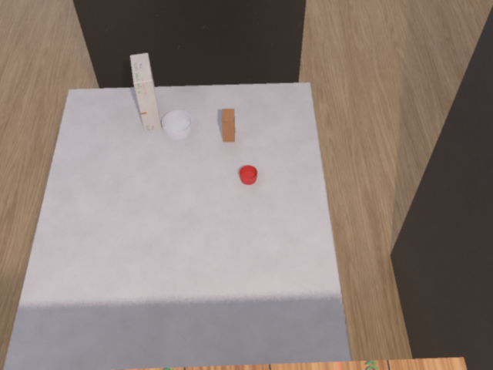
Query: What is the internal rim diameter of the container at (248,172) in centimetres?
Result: 3.4
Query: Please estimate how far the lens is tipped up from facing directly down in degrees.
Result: 37
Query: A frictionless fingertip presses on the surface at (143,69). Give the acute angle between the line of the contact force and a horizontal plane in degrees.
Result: 90
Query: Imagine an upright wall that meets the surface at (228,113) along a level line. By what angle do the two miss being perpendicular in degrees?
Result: 0
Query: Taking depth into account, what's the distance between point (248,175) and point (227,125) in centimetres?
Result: 11.1
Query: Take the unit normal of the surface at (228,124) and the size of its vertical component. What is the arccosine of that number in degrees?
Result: 89
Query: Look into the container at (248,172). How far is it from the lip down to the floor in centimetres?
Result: 1.6
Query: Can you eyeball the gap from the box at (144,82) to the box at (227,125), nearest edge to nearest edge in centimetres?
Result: 13.3
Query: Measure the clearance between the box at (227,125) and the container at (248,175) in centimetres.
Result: 8.2
